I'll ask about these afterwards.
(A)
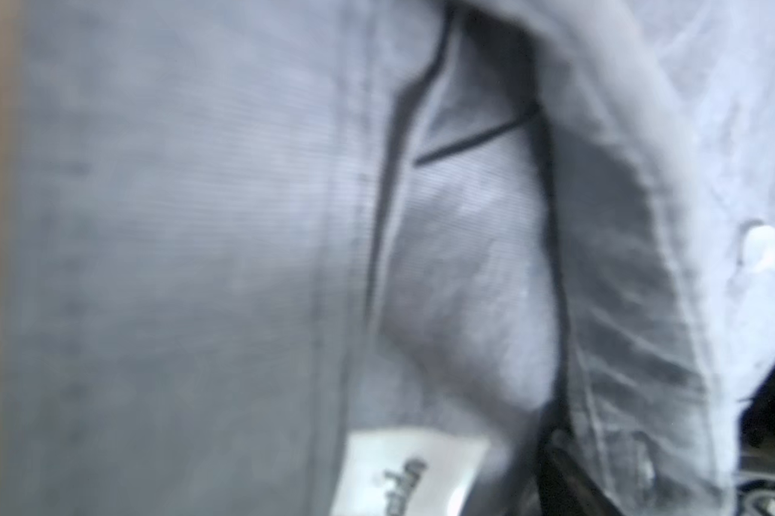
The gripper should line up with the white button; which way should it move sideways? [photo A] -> right
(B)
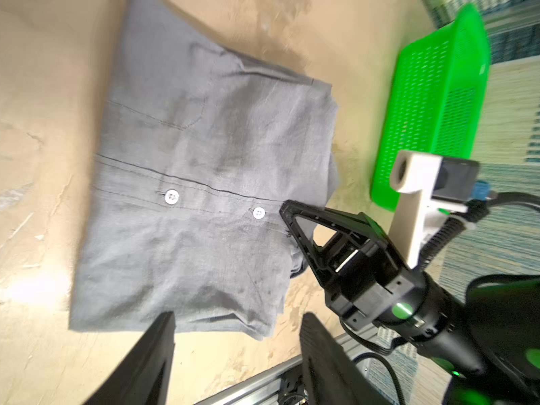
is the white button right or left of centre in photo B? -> left
